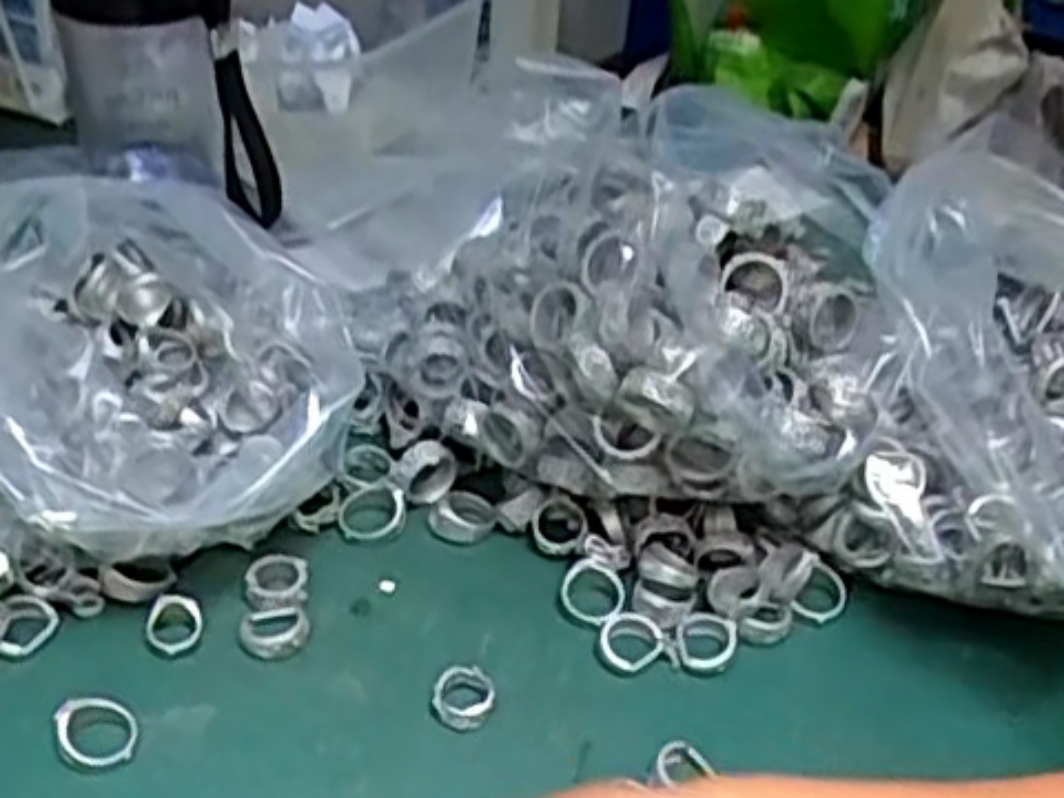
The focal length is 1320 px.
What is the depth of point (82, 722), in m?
0.43
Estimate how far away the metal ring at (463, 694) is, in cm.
46.5
